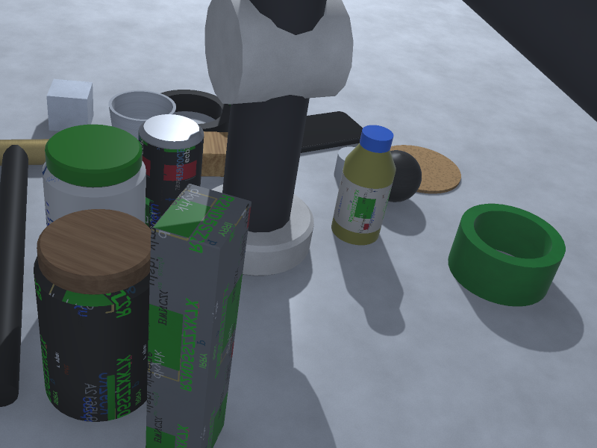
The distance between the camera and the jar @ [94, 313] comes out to 43 centimetres.
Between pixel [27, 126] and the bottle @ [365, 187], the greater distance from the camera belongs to pixel [27, 126].
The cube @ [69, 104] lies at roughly 79 centimetres from the camera.
